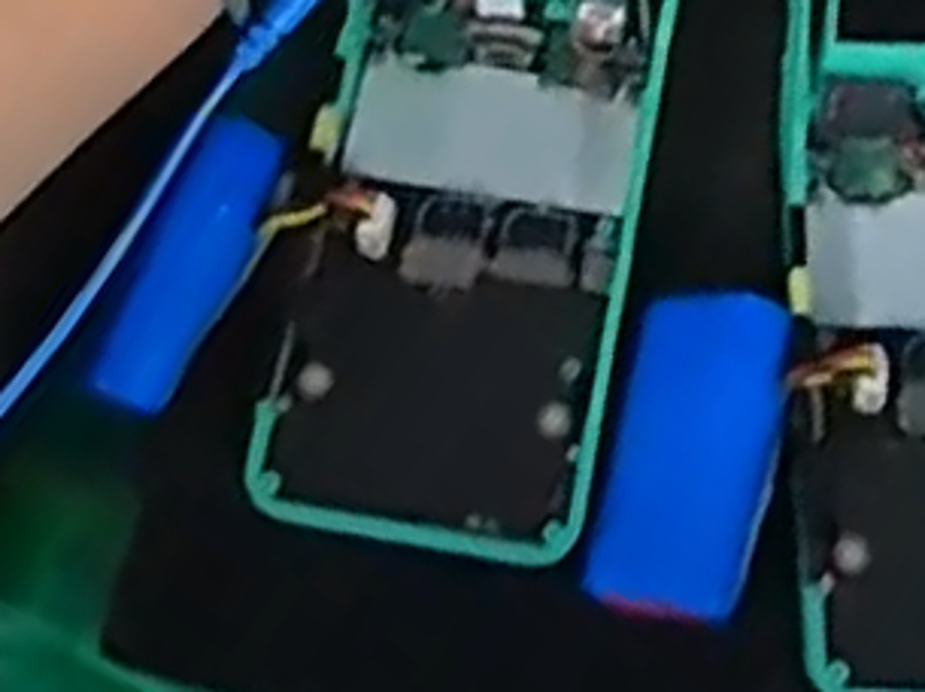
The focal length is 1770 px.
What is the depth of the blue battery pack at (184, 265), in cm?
39.1
